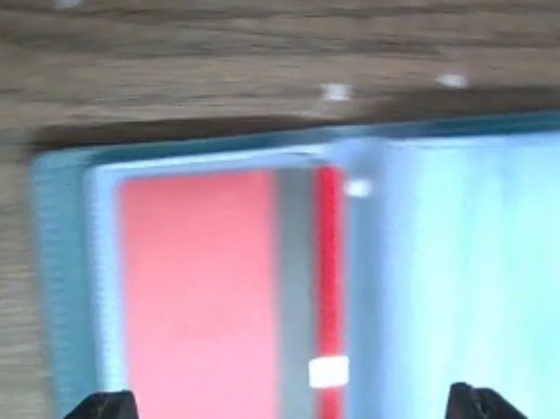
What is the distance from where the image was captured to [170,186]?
0.575 ft

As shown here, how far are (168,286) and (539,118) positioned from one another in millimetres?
108

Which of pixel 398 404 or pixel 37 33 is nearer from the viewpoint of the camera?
pixel 37 33

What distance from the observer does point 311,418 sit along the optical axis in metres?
0.196

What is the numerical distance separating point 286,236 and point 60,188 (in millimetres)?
55

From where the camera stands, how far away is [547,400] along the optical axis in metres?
0.209

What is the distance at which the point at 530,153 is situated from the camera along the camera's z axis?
19.2 centimetres

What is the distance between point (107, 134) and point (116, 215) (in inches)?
0.81

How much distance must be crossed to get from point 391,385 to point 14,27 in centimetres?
12.8

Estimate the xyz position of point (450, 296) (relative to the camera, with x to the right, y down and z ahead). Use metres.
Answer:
(0.044, 0.022, 0.195)

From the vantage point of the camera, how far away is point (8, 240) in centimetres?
18.0

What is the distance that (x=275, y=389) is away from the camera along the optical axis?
191 millimetres

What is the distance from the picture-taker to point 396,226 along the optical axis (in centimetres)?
19.0

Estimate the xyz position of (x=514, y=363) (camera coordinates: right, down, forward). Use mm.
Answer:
(62, 41, 203)

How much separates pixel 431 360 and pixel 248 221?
62 millimetres

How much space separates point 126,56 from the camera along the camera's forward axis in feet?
0.581

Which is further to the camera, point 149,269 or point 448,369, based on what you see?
point 448,369

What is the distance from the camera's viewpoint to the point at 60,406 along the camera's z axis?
0.191m

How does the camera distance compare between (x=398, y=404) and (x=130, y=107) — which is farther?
(x=398, y=404)

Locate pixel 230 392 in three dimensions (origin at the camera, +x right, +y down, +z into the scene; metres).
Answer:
(-0.012, 0.045, 0.188)

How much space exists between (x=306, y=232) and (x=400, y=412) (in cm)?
5.6
